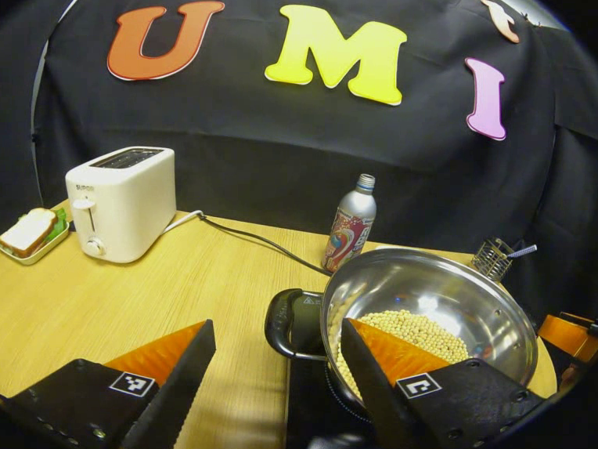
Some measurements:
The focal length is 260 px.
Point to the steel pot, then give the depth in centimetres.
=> (452,302), 26.3 cm
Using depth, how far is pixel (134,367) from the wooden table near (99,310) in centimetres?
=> 23.6 cm.
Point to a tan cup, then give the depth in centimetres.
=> Tan cup not visible.
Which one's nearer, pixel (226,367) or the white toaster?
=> Pixel (226,367).
